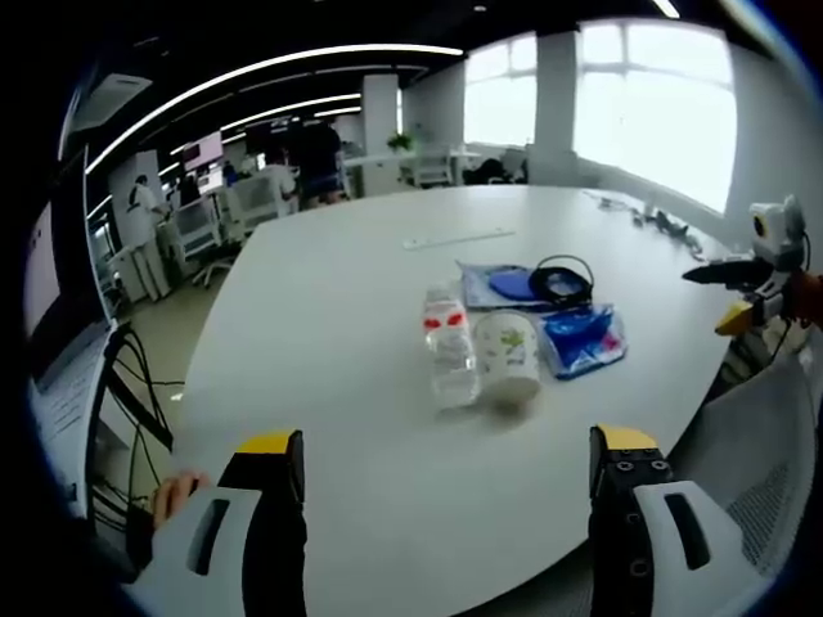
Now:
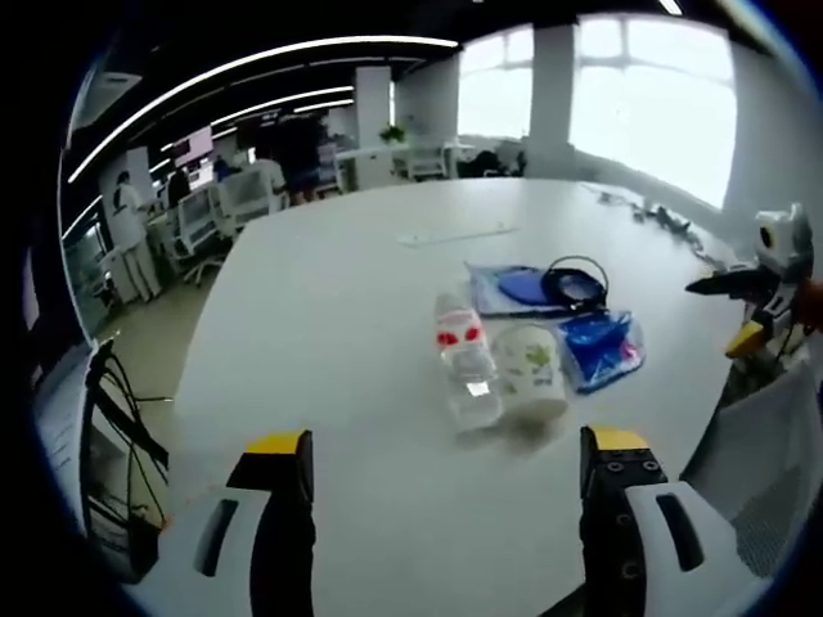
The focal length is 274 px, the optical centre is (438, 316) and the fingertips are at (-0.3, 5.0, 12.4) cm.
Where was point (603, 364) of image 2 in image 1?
[584, 354]
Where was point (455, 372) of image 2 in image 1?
[438, 356]
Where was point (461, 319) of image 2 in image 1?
[445, 308]
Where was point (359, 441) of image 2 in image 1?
[349, 419]
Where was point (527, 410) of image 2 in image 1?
[503, 390]
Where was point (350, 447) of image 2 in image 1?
[340, 426]
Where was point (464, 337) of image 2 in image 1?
[446, 323]
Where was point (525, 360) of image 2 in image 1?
[500, 343]
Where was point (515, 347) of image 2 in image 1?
[491, 332]
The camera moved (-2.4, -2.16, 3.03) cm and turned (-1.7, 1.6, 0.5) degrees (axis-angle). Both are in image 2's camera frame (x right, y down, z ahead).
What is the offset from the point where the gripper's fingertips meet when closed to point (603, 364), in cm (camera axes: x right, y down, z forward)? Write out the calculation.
Same point in image 1: (584, 354)
Lens distortion: too large to triangulate
Depth ≈ 28.6 cm
Right of the camera ≈ 20.1 cm
Down from the camera ≈ 5.8 cm
Offset = (right, down, depth) - fingertips = (20.1, 5.8, 28.6) - (-0.3, 5.0, 12.4) = (20.4, 0.8, 16.2) cm
Between the fingers? no
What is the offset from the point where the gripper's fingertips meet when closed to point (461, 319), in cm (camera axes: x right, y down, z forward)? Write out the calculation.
Same point in image 1: (445, 308)
Lens distortion: small
Corrected for the turn = (445, 308) rotated by (1.7, -1.6, -0.5) degrees = (437, 300)
Disparity in x = 437 - 461 = -24 px
Pixels from centre = 437 - 438 = -1 px
Depth = (focal length * move right - pixels from centre * move ahead) / disparity = (274 * (-2.4) - (-1) * 3.03) / (-24) = (-657.6 - (-3.03)) / (-24) = -654.57 / (-24) = 27.3 cm
Right of the camera = (x - centre x) * depth / focal length = (461 - 438) * 27.3 / 274 = 2.3 cm
Down from the camera = (y - centre y) * depth / focal length = (319 - 316) * 27.3 / 274 = 0.3 cm
Offset = (right, down, depth) - fingertips = (2.3, 0.3, 27.3) - (-0.3, 5.0, 12.4) = (2.6, -4.7, 14.9) cm
Between the fingers? no
